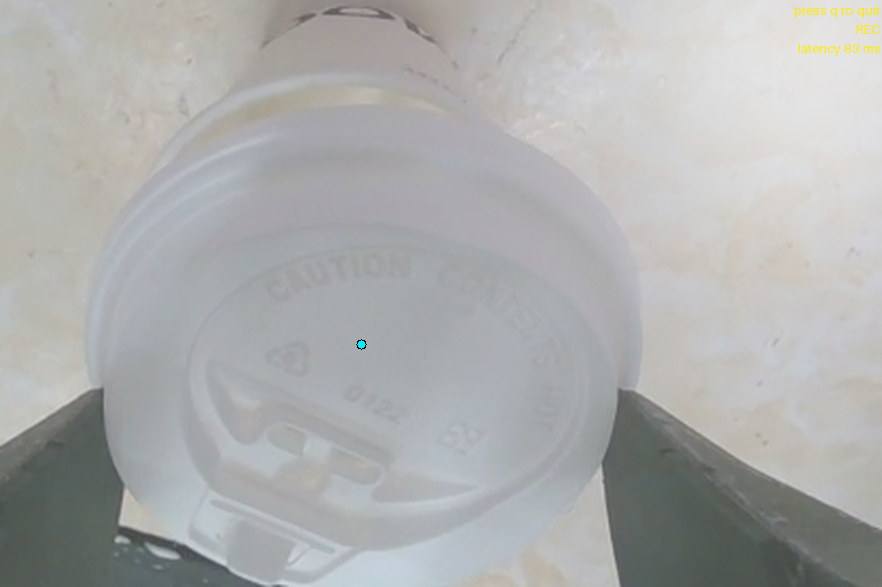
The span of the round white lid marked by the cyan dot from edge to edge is 8.3 centimetres.
